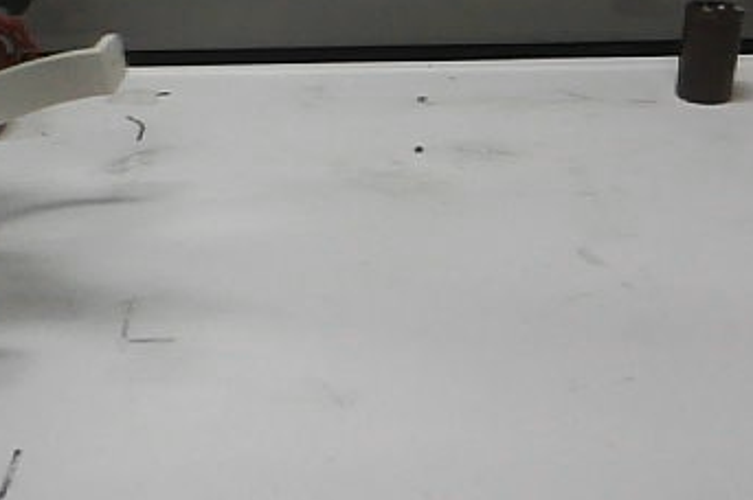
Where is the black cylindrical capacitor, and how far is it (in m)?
(714, 38), 0.573 m
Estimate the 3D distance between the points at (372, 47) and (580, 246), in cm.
25.1
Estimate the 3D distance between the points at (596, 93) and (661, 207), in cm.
13.3
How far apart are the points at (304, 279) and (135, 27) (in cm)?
27.5
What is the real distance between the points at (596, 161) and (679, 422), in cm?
19.6
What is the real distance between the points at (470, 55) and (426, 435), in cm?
34.9
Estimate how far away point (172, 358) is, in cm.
39.4
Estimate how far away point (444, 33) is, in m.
0.665
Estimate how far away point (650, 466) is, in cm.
34.0
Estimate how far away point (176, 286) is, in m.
0.436
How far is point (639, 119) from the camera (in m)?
0.578
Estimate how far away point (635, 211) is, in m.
0.487
